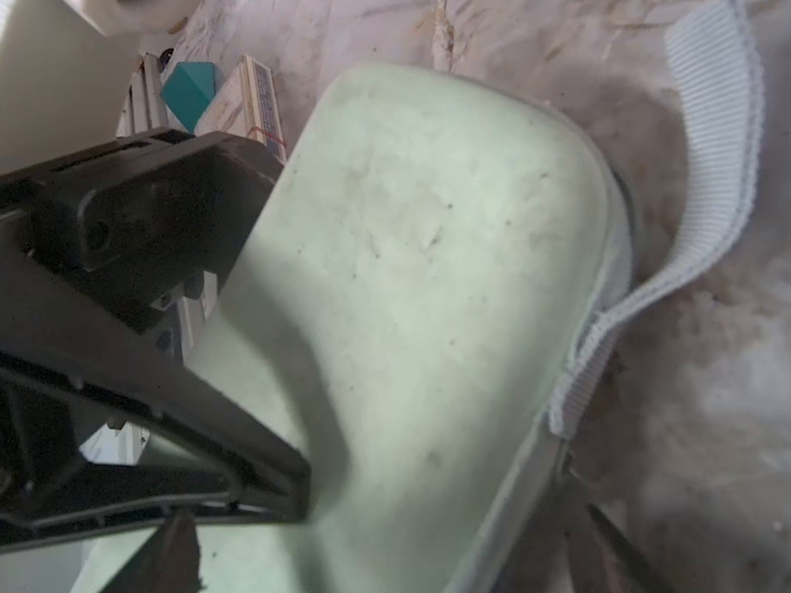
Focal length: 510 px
what sideways move puts the gripper in line with the teal block at x=189, y=90?
[A] left 0.139 m [B] right 0.139 m
=> A
Up or down in my own frame, to aim at the teal block at x=189, y=90?
[A] down [B] up
=> B
If I'm looking through this camera, how far away is the teal block at x=189, y=90?
[A] 0.773 m [B] 3.584 m [C] 1.664 m [D] 0.359 m
=> D
